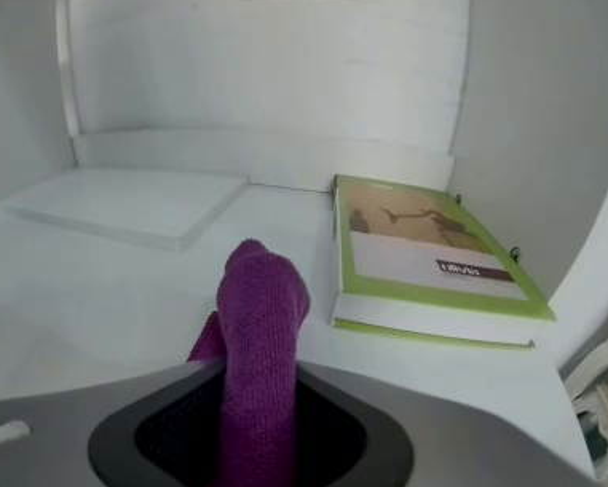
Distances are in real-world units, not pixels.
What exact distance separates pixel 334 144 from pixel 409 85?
0.436ft

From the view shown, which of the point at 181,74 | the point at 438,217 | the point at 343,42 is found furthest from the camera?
the point at 181,74

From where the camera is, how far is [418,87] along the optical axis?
288mm

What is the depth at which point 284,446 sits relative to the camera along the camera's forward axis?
0.217ft

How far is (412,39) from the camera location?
0.840 feet

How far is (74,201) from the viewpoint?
225mm

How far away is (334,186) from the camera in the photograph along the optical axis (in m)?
0.341

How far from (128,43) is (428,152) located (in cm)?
50.7

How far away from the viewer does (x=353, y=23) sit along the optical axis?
25.4 centimetres

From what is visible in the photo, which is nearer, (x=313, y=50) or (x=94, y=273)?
(x=94, y=273)

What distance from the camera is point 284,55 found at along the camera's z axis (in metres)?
0.282

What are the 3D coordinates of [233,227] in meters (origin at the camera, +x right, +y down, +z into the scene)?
(-0.072, -0.017, 0.240)

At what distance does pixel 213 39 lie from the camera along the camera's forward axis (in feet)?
0.888

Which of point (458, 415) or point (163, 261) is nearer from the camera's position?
point (458, 415)

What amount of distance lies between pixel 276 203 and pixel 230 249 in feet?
0.382

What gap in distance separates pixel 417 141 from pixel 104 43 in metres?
0.552

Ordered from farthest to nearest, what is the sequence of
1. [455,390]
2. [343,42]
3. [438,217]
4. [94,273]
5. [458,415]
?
1. [343,42]
2. [438,217]
3. [94,273]
4. [455,390]
5. [458,415]

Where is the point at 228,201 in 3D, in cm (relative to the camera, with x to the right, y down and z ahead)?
(-9.1, -5.1, 28.3)

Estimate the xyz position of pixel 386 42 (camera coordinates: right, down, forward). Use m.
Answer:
(0.119, -0.261, 0.263)

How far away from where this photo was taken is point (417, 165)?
0.324 metres

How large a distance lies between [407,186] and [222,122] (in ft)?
0.944

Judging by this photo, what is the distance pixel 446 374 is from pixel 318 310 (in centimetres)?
8.8

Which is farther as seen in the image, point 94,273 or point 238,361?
point 94,273
